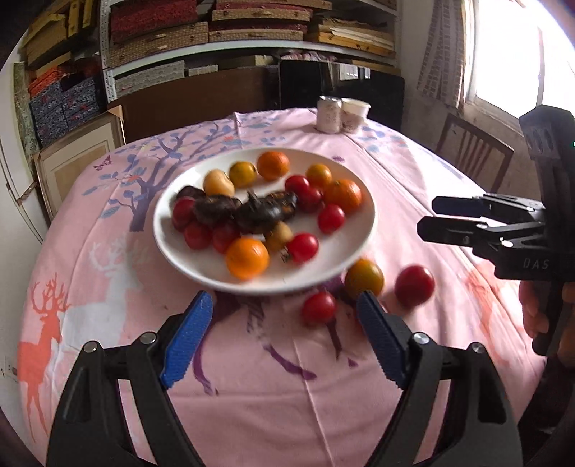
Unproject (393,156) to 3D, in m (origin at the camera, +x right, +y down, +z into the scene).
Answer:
(0.238, -0.175, 0.417)

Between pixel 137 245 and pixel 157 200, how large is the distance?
96 millimetres

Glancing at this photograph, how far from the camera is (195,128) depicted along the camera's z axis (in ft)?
1.69

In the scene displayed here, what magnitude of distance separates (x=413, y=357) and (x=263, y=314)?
137 mm

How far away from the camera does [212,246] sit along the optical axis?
22.4 cm

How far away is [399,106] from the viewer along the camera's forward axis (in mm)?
1250

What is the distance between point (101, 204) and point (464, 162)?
1.22 meters

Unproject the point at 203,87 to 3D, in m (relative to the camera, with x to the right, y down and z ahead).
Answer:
(-0.424, -0.784, 0.908)

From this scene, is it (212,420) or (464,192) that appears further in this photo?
(464,192)

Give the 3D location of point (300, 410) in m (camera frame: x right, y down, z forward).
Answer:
(0.012, 0.126, 0.123)

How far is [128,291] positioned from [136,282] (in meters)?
0.01

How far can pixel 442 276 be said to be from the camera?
205 millimetres

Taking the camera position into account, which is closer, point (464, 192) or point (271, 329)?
point (271, 329)

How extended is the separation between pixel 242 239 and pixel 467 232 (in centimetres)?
17.4

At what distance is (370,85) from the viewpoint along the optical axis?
1117mm

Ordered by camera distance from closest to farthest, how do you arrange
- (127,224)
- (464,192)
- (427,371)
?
(427,371) → (127,224) → (464,192)

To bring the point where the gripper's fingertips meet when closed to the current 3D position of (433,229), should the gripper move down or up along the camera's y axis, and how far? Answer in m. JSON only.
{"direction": "up", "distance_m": 0.040}

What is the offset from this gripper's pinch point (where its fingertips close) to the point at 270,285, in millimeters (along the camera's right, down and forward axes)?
(-12, 8, 59)

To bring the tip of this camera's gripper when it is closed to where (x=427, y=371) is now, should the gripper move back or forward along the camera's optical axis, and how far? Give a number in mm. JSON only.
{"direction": "back", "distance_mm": 78}

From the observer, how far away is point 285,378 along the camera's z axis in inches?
5.60

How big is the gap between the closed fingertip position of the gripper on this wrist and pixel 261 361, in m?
0.07

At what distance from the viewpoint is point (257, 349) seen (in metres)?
0.16

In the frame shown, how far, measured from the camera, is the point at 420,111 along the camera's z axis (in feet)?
3.94

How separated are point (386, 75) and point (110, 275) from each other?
5.576 feet

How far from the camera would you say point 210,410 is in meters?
0.12

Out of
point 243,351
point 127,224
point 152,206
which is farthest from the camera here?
point 152,206

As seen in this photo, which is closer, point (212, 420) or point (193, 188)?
point (212, 420)
